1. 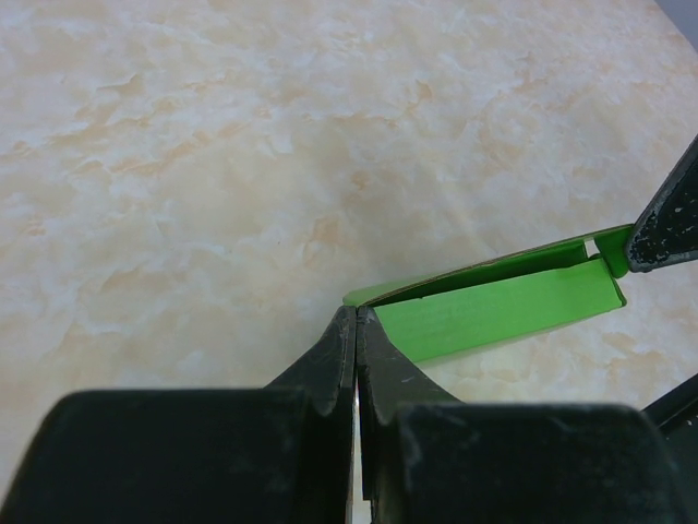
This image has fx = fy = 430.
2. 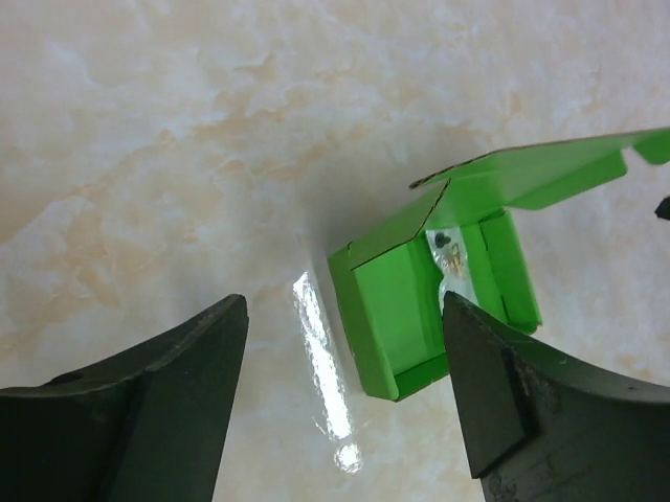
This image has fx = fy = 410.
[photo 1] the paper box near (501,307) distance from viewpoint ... 168 mm.
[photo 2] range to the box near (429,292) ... 259 mm.
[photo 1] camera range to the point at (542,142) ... 359 mm.
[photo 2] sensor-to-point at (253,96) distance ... 227 mm.
